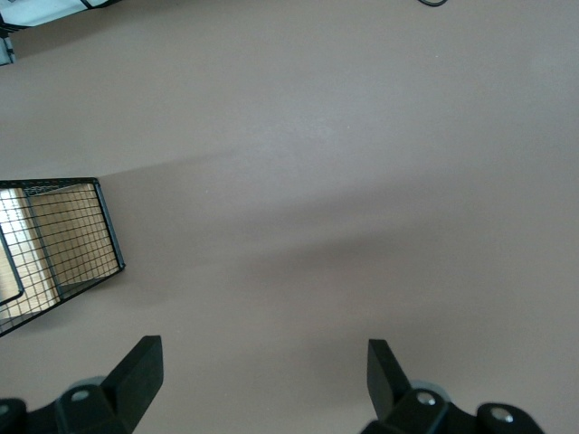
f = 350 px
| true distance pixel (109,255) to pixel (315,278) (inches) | 13.1 |
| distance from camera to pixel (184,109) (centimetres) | 54.2 |
